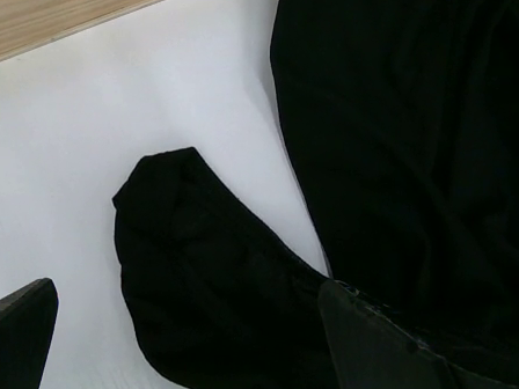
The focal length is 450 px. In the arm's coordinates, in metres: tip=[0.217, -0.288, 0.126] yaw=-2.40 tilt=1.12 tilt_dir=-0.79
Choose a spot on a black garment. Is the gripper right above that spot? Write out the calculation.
Black garment: at (220, 296)
Going straight down, the gripper lands at: (207, 319)
Gap right in the picture ~ 0.007 m
Gap up in the picture ~ 0.012 m
Picture right, in the arm's axes = (cos(yaw), sin(yaw)) = (cos(-2.40), sin(-2.40)) = (-0.737, -0.675)
Picture up, in the arm's axes = (-sin(yaw), cos(yaw)) = (0.675, -0.737)
Move = gap right * picture right + gap up * picture up = 0.007 * (-0.737, -0.675) + 0.012 * (0.675, -0.737) = (0.003, -0.014) m
New position = tip + move = (0.217, -0.288) + (0.003, -0.014) = (0.220, -0.302) m
Length of the move = sqrt(0.003**2 + (-0.014)**2) = 0.014 m
Lined up (within 0.02 m)? 0.014 < 0.02, so yes
